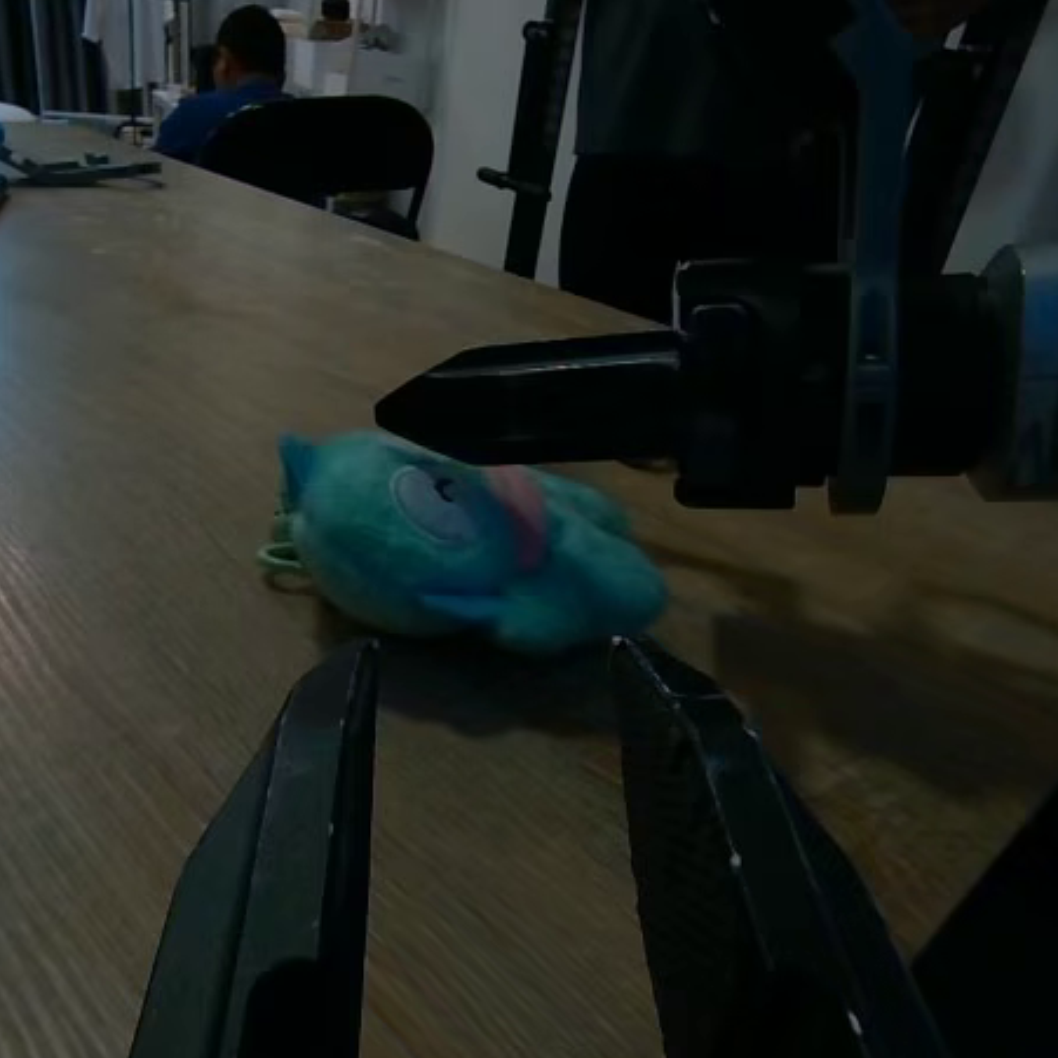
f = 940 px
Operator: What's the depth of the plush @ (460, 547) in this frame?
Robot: 22.9 cm
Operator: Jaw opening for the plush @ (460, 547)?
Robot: 4.5 cm
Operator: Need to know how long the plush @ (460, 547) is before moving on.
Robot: 10.4 cm
